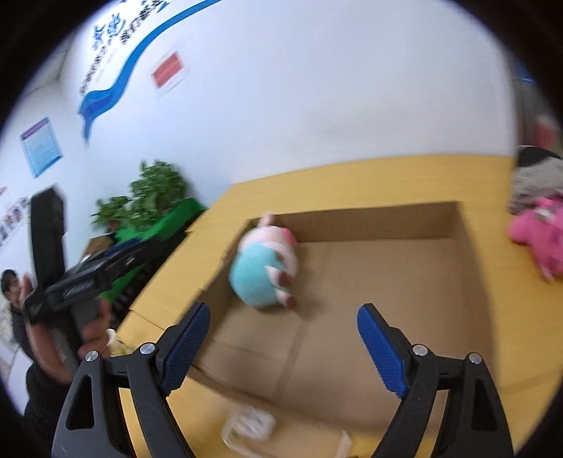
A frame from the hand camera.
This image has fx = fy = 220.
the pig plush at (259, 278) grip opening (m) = 0.11
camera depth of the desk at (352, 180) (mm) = 653
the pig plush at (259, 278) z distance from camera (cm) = 32
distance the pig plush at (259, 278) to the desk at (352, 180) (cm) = 50
